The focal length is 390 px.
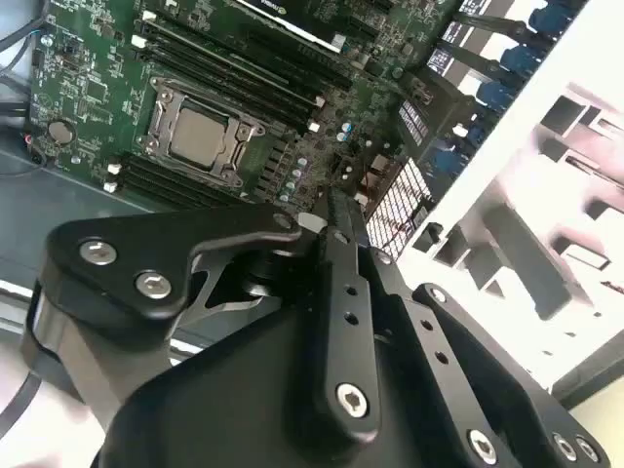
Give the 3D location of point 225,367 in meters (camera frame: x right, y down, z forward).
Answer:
(-0.015, 0.024, 0.069)

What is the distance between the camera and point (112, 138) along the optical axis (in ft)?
1.14

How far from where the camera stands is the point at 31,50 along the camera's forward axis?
321 millimetres

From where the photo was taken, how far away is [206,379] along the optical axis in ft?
0.21

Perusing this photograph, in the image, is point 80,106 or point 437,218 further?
point 80,106

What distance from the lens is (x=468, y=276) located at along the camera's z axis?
435mm

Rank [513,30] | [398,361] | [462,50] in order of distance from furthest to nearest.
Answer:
[462,50], [513,30], [398,361]

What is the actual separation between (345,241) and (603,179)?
0.35 m

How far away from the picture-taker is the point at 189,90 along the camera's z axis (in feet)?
1.05

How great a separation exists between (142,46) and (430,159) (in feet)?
0.76

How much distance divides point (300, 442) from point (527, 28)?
0.22 meters

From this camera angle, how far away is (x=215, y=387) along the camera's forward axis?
6.4 cm

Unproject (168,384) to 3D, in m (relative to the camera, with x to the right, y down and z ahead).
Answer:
(-0.023, 0.025, 0.061)

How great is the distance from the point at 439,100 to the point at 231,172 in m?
0.19

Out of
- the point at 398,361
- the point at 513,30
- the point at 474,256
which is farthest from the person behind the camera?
the point at 474,256

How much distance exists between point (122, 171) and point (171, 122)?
0.226ft

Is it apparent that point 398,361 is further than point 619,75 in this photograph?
No

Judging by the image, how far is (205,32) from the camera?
299mm

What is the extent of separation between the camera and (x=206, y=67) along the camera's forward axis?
31.1 cm

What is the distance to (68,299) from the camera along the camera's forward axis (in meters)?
0.07

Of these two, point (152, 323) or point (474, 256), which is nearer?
point (152, 323)

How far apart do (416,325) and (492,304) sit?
416 mm

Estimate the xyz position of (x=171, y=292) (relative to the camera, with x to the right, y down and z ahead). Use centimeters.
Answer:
(-2.7, 1.2, 7.4)
